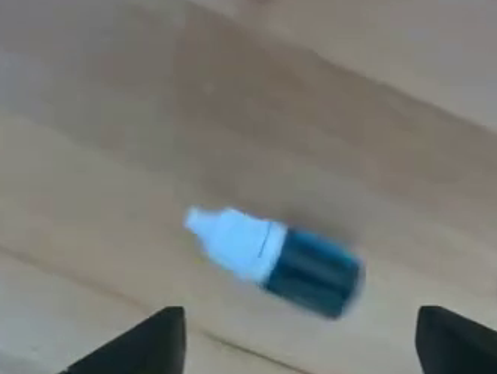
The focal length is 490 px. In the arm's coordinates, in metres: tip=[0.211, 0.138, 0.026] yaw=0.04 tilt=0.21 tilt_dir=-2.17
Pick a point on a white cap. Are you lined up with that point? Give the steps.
White cap: pixel (237, 243)
Spot straight below the gripper: (320, 267)
Error right in the image ≈ -0.023 m
Error up in the image ≈ 0.005 m
Image right, in the arm's axes = (cos(yaw), sin(yaw)) = (cos(0.04), sin(0.04)) = (0.999, 0.040)
Image up, in the arm's axes = (-sin(yaw), cos(yaw)) = (-0.040, 0.999)
Move = error right × image right + error up × image up = -0.023 × (0.999, 0.040) + 0.005 × (-0.040, 0.999) = (-0.023, 0.004) m
Target = tip + move = (0.211, 0.138) + (-0.023, 0.004) = (0.188, 0.142) m
Length of the move = √((-0.023)² + 0.004²) = 0.023 m
Lined up (within 0.02 m)? 0.023 ≥ 0.02, so no
